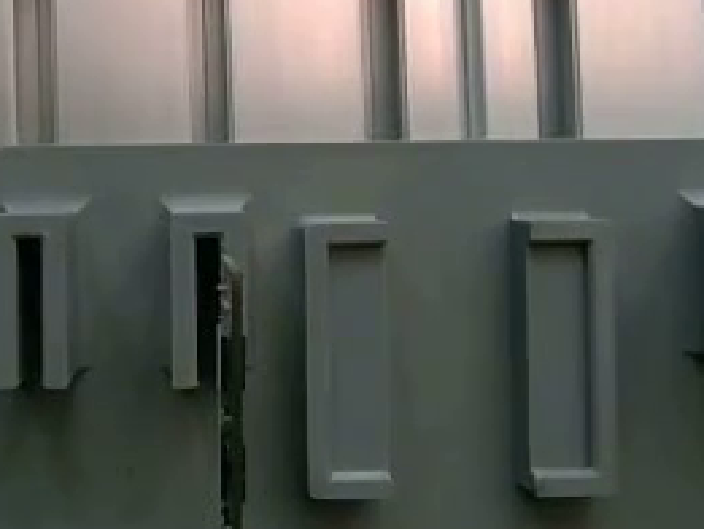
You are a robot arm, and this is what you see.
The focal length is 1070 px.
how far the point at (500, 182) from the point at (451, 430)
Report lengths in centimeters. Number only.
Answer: 5.5
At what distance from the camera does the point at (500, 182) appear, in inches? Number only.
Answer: 9.6
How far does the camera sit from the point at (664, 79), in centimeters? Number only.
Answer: 25.5
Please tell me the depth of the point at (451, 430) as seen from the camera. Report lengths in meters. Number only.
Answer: 0.246
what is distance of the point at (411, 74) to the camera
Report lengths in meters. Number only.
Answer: 0.245
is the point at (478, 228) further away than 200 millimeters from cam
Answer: yes
